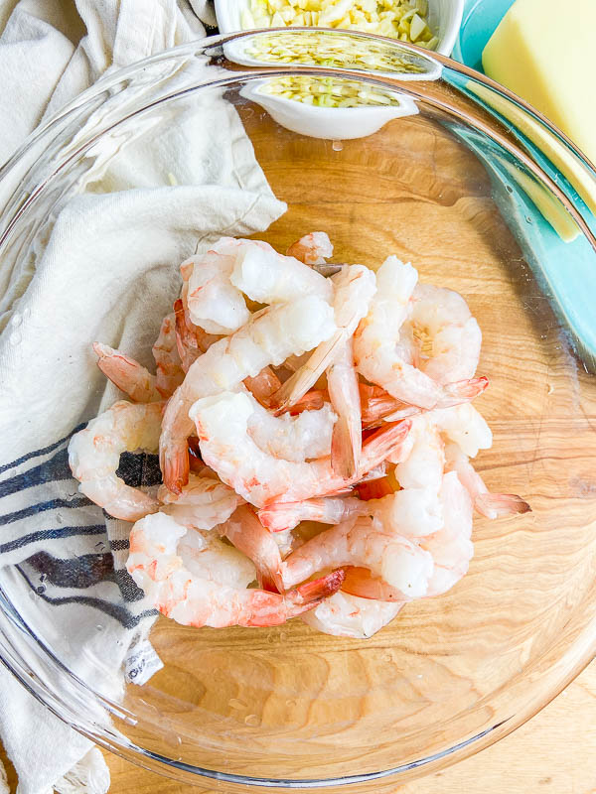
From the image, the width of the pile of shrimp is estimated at 17.5 cm.
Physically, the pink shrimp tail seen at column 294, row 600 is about 4.9 cm in length.
